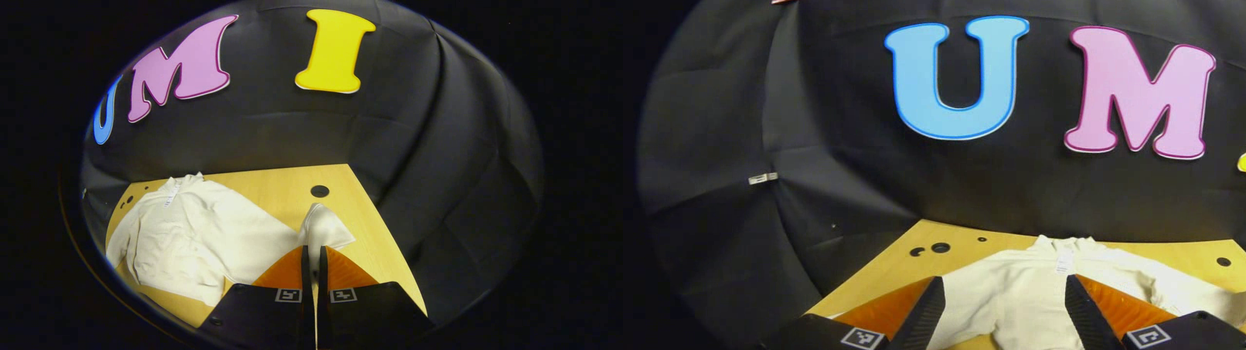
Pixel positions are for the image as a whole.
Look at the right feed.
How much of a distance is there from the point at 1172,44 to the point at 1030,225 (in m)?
0.639

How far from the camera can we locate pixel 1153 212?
0.433 metres

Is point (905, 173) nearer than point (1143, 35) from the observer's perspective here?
No

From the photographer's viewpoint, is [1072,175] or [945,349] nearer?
[945,349]

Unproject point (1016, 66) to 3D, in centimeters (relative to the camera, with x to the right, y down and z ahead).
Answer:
(15.4, -25.3, 44.0)

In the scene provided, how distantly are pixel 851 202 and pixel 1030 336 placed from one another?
0.704m

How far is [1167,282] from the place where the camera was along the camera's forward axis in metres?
0.310

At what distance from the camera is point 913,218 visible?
85.8 centimetres

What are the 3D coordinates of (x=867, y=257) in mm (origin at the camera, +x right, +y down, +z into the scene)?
(-273, 351, 882)

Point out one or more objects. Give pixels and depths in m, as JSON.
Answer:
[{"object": "white garment", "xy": [1034, 327], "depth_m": 0.342}]

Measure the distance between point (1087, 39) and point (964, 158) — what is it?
420 millimetres

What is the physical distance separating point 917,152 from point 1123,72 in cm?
53.4

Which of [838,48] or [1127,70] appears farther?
[838,48]

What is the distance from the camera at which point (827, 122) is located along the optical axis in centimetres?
73.6

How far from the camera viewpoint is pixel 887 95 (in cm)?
59.9

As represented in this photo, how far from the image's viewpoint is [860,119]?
2.221ft

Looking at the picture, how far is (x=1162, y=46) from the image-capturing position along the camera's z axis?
0.857 feet

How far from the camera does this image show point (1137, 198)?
0.442 meters
